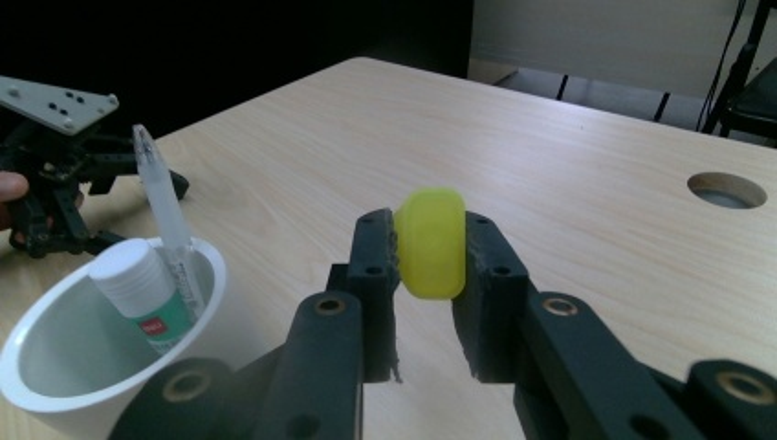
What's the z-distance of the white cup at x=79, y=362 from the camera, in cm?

18.0

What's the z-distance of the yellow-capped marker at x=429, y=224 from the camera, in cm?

9.3

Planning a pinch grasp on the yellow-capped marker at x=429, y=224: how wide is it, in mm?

15

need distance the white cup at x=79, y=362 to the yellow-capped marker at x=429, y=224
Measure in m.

0.185

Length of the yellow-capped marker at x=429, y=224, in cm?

2.6

